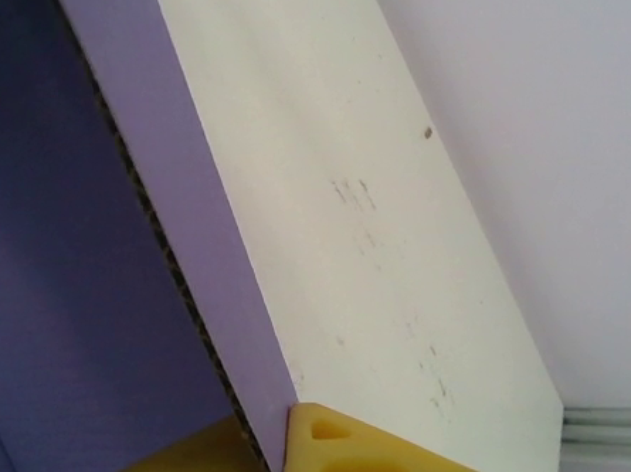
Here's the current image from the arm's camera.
depth check: the spot at pixel column 620, row 383 vs the spot at pixel column 389, row 296, which is farther spot at pixel column 620, row 383
How far is the spot at pixel column 203, row 227 from me, looking through this camera in cm? Roughly is fine. Just the number. 6
Looking at this photo, is the spot at pixel column 292, row 44 farther from the camera than the spot at pixel column 572, row 394? no
whats closer to the camera the spot at pixel column 521, row 101 or the spot at pixel column 10, row 356 spot at pixel column 10, row 356
